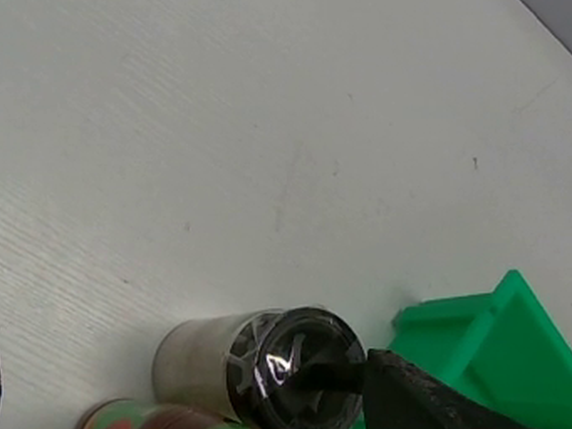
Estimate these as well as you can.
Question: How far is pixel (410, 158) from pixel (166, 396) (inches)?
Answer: 10.3 inches.

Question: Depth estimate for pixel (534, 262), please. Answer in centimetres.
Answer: 56.0 centimetres.

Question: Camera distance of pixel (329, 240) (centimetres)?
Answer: 44.8 centimetres.

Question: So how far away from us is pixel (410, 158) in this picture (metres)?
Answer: 0.504 metres.

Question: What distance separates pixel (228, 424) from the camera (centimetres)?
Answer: 23.9 centimetres.

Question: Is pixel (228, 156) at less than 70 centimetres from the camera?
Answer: Yes.

